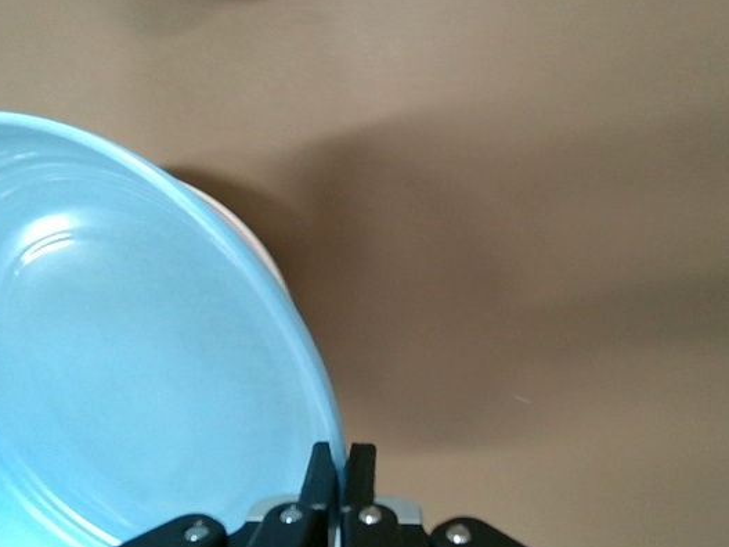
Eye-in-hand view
Can you tell how far point (133, 231) is from the camera in cm?
=> 18.1
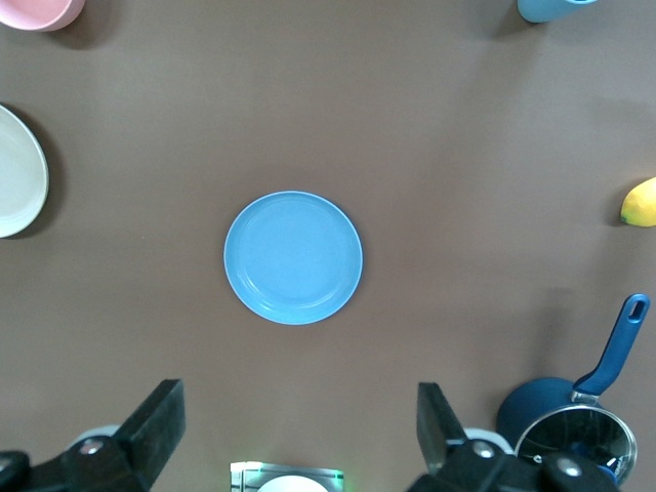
Can you tell how far point (468, 129) is from the camera in cm?
=> 54.4
